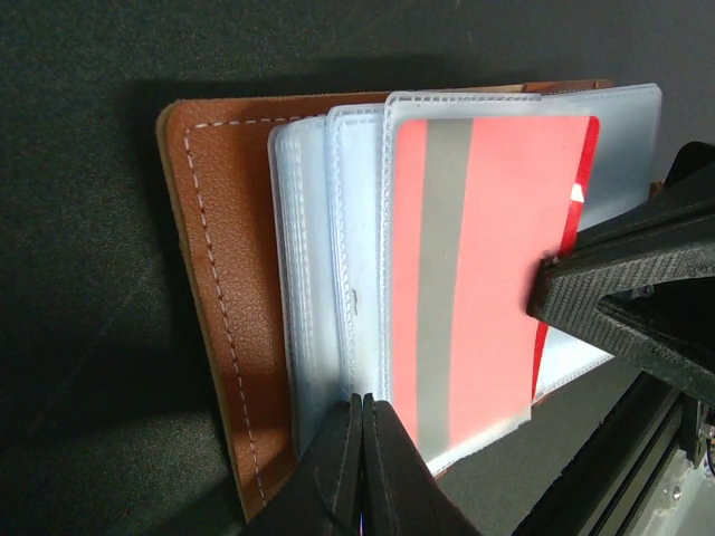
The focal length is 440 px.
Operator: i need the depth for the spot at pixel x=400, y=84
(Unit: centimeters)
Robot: 10.4
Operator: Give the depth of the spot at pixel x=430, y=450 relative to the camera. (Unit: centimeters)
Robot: 11.1
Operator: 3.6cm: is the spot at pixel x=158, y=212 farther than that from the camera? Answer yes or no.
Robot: yes
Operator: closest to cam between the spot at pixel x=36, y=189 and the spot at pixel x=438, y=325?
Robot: spot at pixel x=36, y=189
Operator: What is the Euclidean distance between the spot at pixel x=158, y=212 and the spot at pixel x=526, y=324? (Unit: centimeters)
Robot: 9.5
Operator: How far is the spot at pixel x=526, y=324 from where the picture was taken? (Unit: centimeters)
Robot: 11.9
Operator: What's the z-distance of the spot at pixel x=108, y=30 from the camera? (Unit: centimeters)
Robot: 6.5
